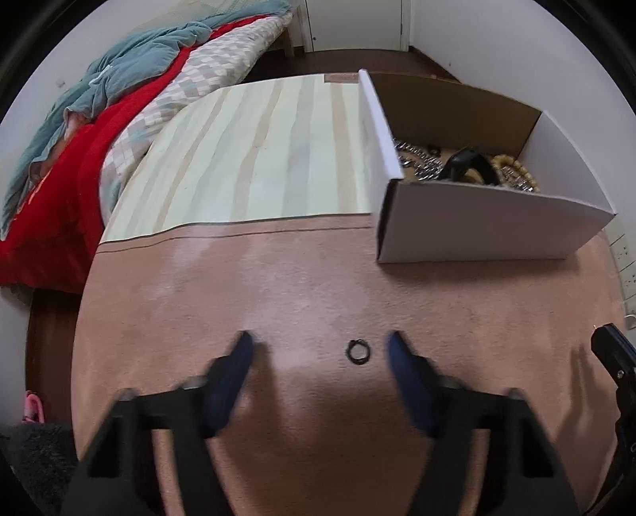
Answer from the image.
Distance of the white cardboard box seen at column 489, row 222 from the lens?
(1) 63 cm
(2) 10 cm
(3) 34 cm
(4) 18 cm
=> (2)
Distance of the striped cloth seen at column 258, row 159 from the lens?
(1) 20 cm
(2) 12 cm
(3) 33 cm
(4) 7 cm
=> (1)
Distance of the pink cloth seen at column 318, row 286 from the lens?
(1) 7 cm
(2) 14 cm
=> (2)
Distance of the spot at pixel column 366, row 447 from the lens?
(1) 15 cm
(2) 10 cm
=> (2)
